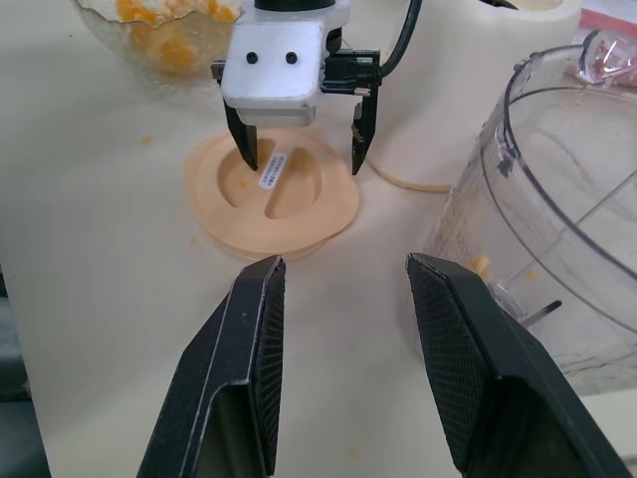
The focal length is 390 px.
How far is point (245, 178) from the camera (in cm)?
30.8
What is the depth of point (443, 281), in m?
0.076
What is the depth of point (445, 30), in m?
0.241
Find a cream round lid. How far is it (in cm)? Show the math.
Location: (284, 208)
Edge pixels: (191, 202), (356, 185)
Apparent size = √((356 - 191)² + (202 - 185)²) = 166 px
True size ≈ 13.1 cm
Depth = focal length · true size / apparent size = 390 · 13.1 / 166 = 30.8 cm
